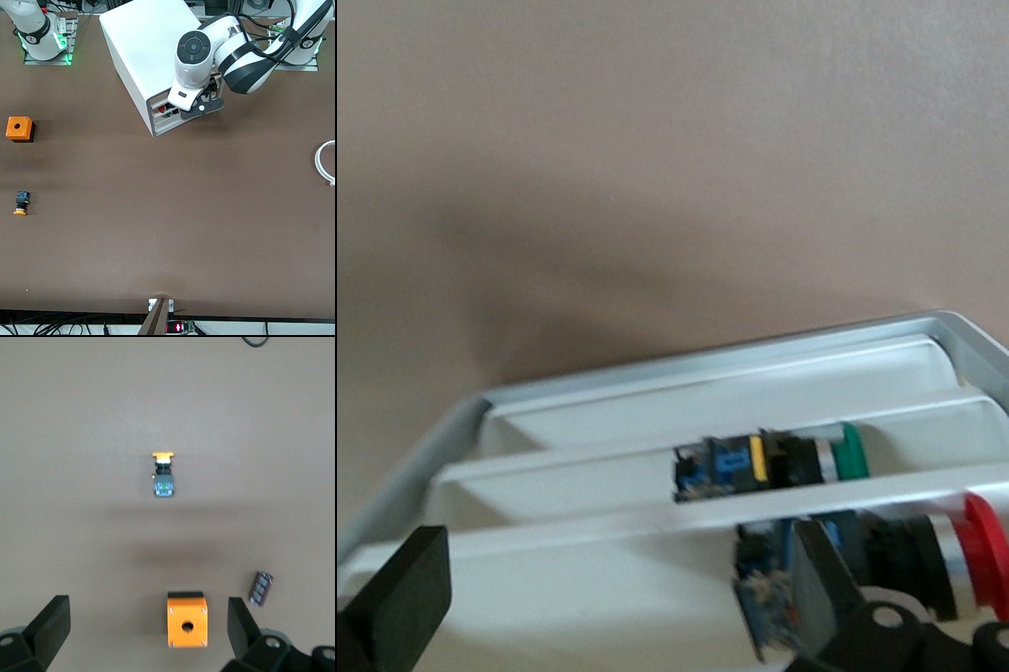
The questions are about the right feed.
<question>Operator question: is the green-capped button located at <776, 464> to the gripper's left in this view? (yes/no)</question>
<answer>no</answer>
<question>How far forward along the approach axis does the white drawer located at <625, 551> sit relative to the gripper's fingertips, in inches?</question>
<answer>0.9 inches</answer>
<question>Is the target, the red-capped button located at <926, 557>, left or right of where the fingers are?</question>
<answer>right</answer>
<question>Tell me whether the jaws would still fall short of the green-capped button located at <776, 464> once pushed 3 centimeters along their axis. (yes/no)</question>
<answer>yes</answer>
